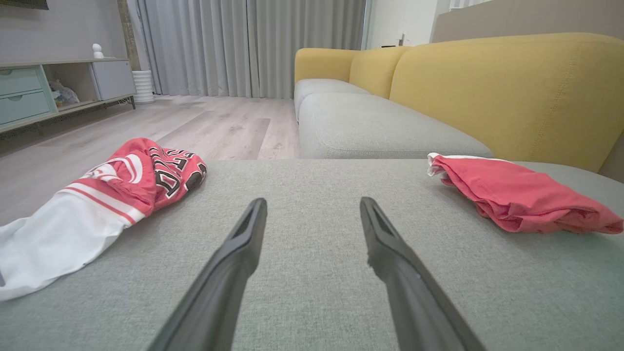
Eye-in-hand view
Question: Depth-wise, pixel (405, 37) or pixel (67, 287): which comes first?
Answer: pixel (67, 287)

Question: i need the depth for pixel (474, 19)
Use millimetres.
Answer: 1268

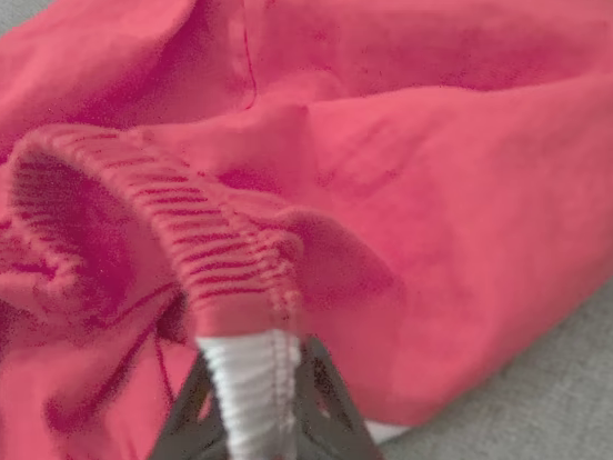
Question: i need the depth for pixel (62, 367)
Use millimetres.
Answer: 112

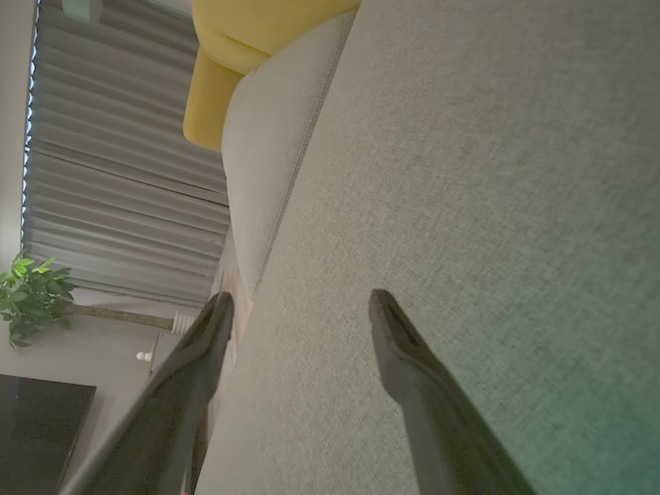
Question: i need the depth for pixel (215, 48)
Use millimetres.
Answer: 1739

